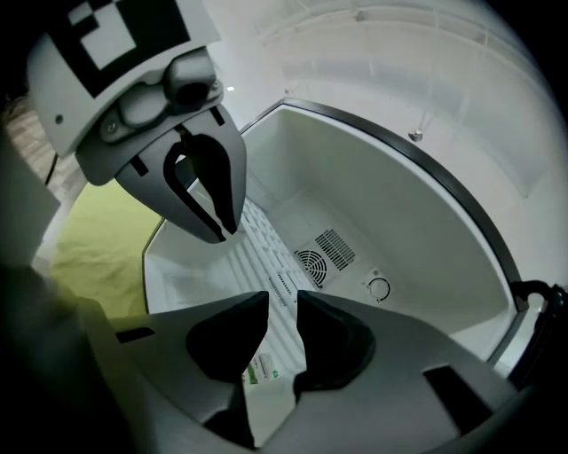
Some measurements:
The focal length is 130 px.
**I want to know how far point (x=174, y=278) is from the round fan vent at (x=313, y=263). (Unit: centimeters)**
The distance from point (x=174, y=278) to the round fan vent at (x=313, y=263) is 32.3 cm.

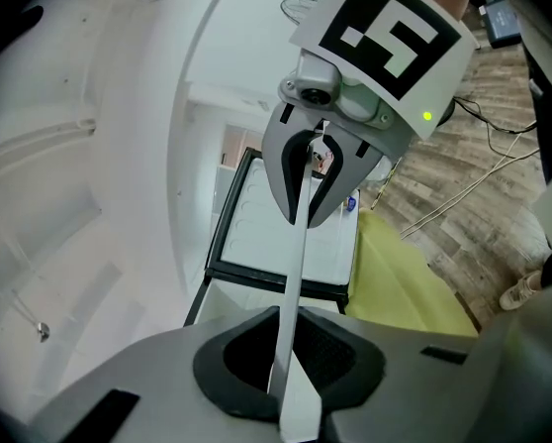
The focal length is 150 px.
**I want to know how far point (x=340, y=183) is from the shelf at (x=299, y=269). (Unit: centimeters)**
The distance from point (x=340, y=183) to the shelf at (x=299, y=269) is 7.8 cm.

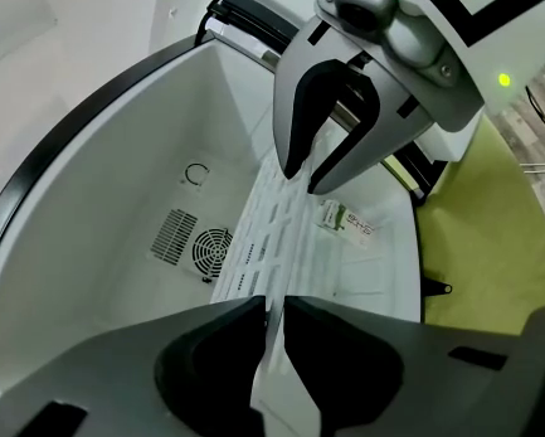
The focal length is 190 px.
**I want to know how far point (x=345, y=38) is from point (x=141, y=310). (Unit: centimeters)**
The distance from point (x=345, y=38) to point (x=141, y=310) is 36.4 cm.

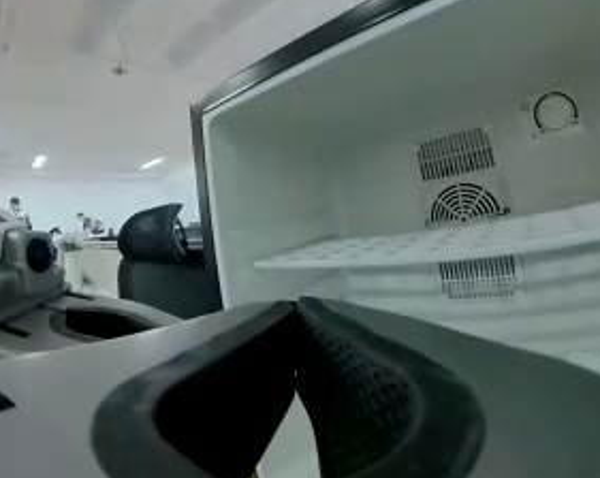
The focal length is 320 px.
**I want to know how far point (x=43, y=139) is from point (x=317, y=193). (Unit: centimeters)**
The distance from point (x=43, y=139) to point (x=317, y=193) is 479.9 cm.

